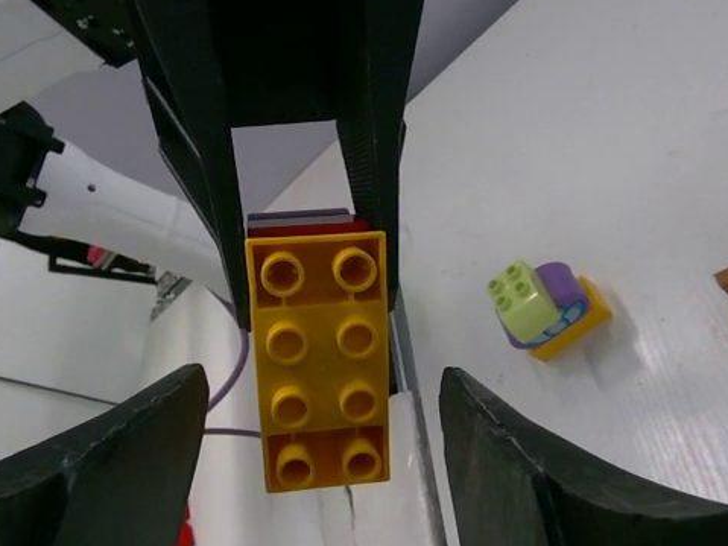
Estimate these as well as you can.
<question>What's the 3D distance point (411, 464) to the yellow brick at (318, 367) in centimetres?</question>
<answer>about 40.8 cm</answer>
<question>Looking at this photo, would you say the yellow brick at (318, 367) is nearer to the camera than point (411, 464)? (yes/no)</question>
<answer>yes</answer>
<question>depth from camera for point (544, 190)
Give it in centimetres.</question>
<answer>about 52.4 cm</answer>
